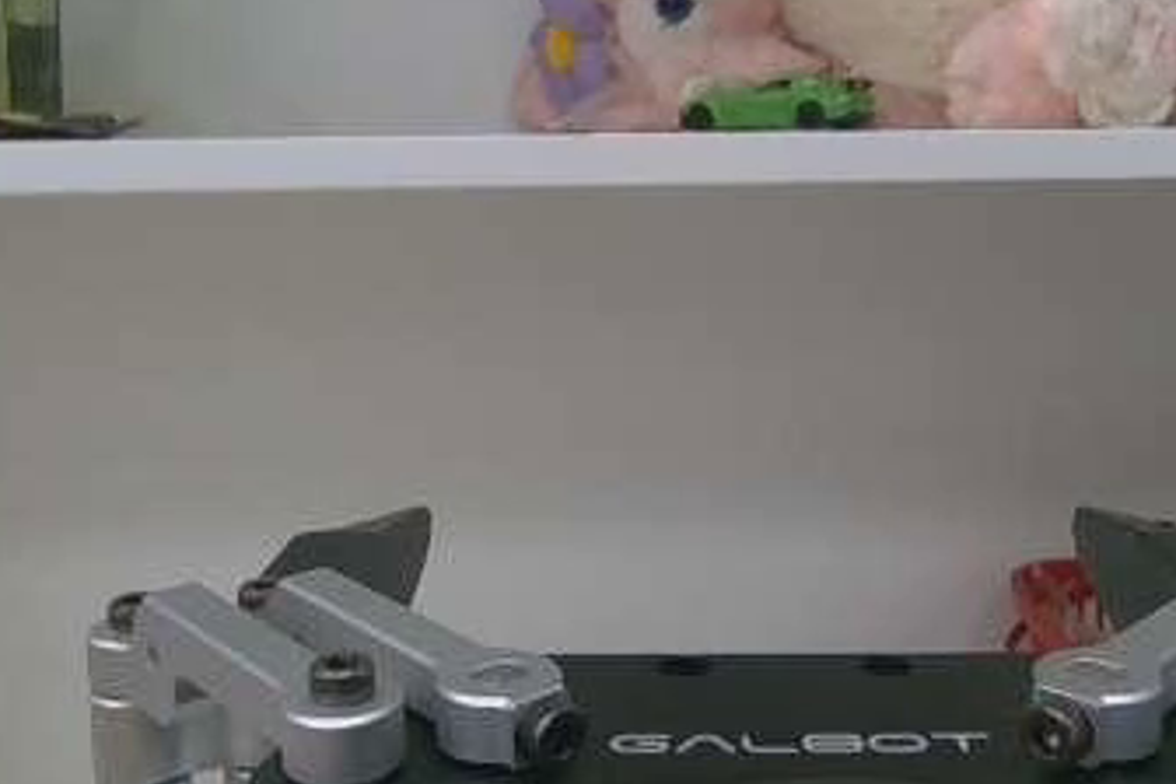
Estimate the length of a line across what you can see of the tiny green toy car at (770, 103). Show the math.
Actual size ≈ 7.7 cm
Opposite edges: (687, 108), (872, 99)
Size in pixels = √((872 - 687)² + (108 - 99)²) = 185 px
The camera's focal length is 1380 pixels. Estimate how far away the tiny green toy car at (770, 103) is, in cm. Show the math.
Distance = focal length · actual size / size in pixels = 1380 · 7.7 / 185 = 57.4 cm
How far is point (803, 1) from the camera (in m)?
0.62
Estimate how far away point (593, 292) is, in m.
0.73
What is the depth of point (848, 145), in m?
0.49
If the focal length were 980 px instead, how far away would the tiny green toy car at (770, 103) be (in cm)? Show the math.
Distance = focal length · actual size / size in pixels = 980 · 7.7 / 185 = 40.8 cm
